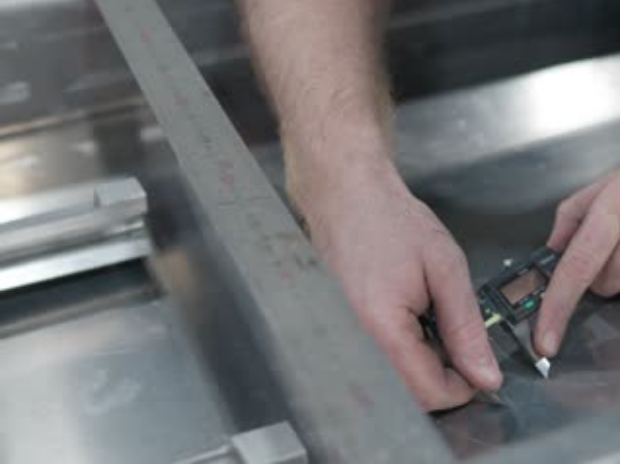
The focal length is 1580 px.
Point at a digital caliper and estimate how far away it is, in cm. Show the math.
Position in the image: (513, 303)
Endpoints: (439, 338), (552, 250)
Size in the image = sqrt((552 - 439)**2 + (338 - 250)**2) = 143 px
True size ~ 8.2 cm
Distance = focal length * true size / size in the image = 1580 * 8.2 / 143 = 90.6 cm
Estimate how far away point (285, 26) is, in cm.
101.7
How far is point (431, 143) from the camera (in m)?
1.112
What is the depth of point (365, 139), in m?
0.947
